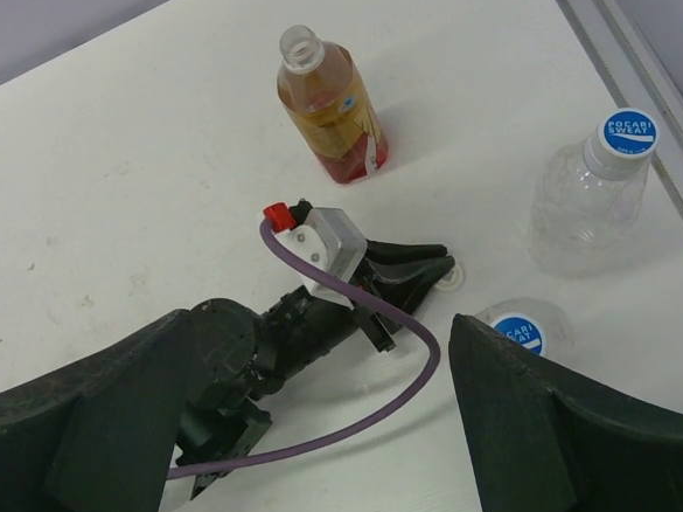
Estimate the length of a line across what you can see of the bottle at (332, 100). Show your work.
Actual size ≈ 6.2 cm
Edges: (292, 119), (363, 86)
Apparent size = √((363 − 292)² + (119 − 86)²) = 78 px
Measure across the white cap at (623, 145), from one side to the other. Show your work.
Actual size ≈ 2.8 cm
Edges: (601, 125), (643, 164)
Apparent size = √((643 − 601)² + (164 − 125)²) = 57 px
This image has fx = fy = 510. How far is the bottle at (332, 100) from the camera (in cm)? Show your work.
Depth = focal length × actual size / apparent size = 510 × 6.2 / 78 = 40.5 cm
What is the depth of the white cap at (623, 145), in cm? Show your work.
Depth = focal length × actual size / apparent size = 510 × 2.8 / 57 = 25.1 cm
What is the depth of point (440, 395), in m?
0.45
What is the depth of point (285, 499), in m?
0.46
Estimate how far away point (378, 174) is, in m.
0.51
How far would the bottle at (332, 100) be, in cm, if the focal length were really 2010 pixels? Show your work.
Depth = focal length × actual size / apparent size = 2010 × 6.2 / 78 = 159.8 cm
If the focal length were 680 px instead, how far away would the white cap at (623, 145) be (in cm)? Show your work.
Depth = focal length × actual size / apparent size = 680 × 2.8 / 57 = 33.4 cm
